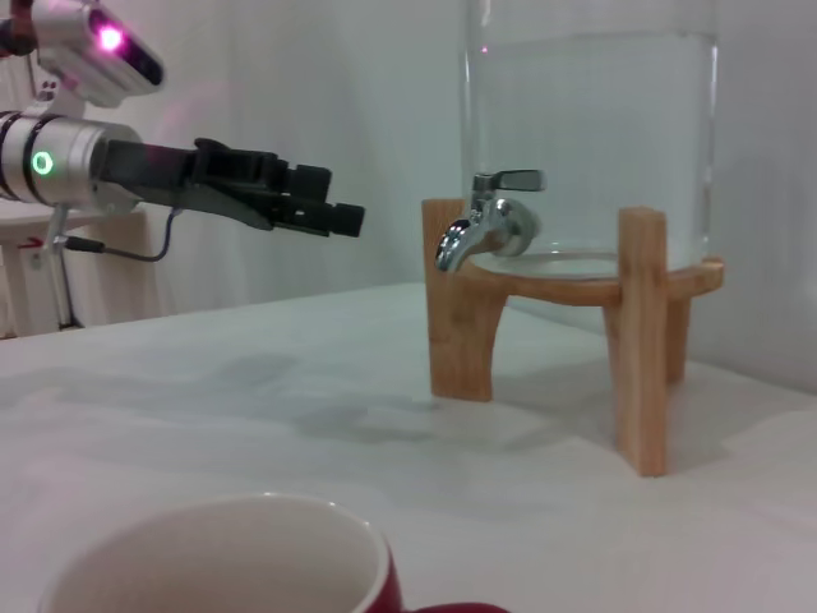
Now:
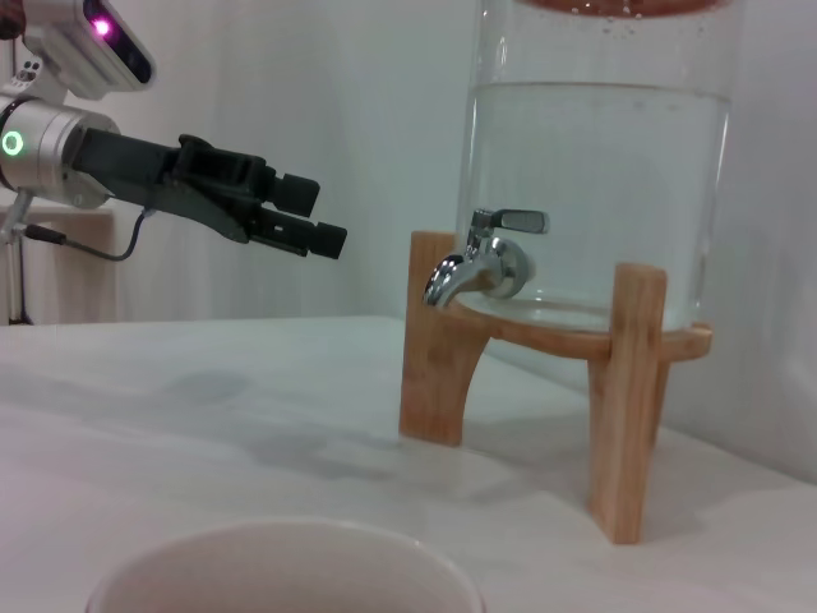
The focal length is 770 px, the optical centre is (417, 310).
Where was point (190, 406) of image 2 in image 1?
[235, 389]
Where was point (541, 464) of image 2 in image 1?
[571, 409]
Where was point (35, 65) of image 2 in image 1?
[52, 84]
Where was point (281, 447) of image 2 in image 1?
[322, 418]
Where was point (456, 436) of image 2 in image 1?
[486, 391]
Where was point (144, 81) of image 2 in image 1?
[157, 83]
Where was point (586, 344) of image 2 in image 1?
[597, 291]
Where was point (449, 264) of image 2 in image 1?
[457, 230]
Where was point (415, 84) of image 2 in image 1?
[418, 52]
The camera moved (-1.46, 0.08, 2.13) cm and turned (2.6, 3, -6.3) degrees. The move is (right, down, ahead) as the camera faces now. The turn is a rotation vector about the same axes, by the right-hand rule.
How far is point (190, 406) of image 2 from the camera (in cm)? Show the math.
Same point in image 1: (235, 389)
Lens distortion: small
Without the rotation = (235, 389) rotated by (-2.6, -3, 6.3) degrees = (181, 403)
Shift in x = 181 − 190 = -9 px, too small to triangulate
Depth ≈ 58.2 cm
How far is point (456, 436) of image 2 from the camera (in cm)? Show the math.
Same point in image 1: (486, 391)
Lens distortion: small
Without the rotation = (486, 391) rotated by (-2.6, -3, 6.3) degrees = (435, 431)
Shift in x = 435 − 456 = -21 px
Pixels from centre = 435 − 417 = 18 px
Depth = (focal length × move right − pixels from centre × move ahead) / shift = (770 × (-1.46) − 18 × 2.13) / (-21) = (-1124.2 − 38.34) / (-21) = -1162.54 / (-21) = 55.4 cm
